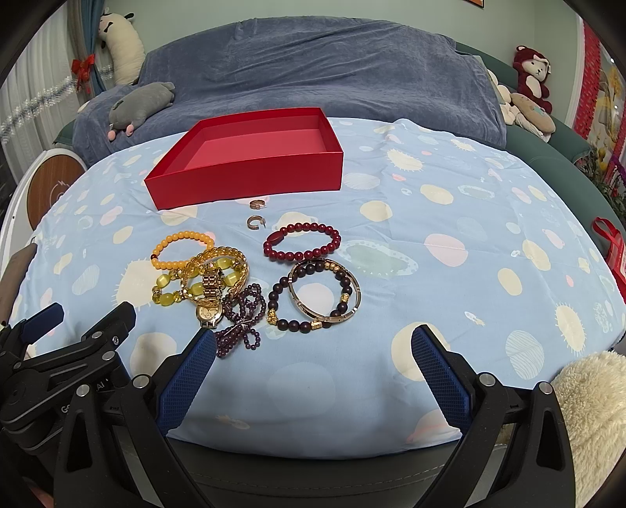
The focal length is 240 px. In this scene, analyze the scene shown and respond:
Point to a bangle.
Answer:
[324, 319]

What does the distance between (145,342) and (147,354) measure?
1.2cm

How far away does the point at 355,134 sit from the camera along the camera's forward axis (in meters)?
0.42

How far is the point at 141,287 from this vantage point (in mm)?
190

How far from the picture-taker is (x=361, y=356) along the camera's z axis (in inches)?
6.05

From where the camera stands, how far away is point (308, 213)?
0.25 meters

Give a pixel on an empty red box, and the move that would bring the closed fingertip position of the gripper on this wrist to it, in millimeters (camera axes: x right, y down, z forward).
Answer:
[250, 180], offset (-73, -130, 127)

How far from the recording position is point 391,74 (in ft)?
3.10

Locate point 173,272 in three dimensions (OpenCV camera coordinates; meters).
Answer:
(-0.132, 0.008, 0.200)

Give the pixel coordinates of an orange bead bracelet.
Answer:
[162,254]

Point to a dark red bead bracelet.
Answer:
(301, 254)

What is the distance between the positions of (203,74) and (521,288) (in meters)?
1.66

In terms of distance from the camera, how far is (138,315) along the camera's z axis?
0.17 meters

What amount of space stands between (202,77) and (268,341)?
1564 millimetres

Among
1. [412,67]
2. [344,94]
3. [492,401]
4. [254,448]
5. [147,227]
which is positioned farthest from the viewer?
[412,67]

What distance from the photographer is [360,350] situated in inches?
6.17

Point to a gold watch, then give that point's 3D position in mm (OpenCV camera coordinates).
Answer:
(209, 313), at (-80, 38, 171)

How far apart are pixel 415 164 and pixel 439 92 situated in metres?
1.08

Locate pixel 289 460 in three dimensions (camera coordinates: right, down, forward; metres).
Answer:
(-0.015, 0.122, 0.113)

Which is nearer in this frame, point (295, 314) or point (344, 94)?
point (295, 314)

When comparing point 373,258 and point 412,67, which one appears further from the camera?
point 412,67

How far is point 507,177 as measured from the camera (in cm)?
34.0
